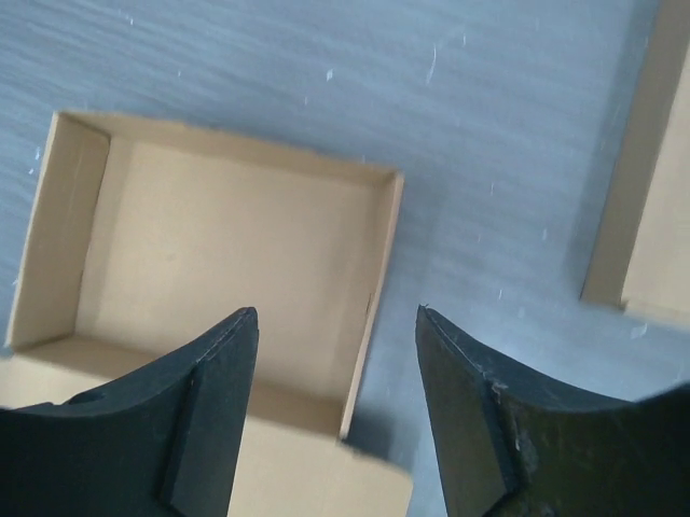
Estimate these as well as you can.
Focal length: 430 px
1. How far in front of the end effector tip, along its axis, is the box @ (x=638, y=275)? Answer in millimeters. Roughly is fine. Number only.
81
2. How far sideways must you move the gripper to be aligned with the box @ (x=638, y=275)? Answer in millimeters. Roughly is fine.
191 to the right
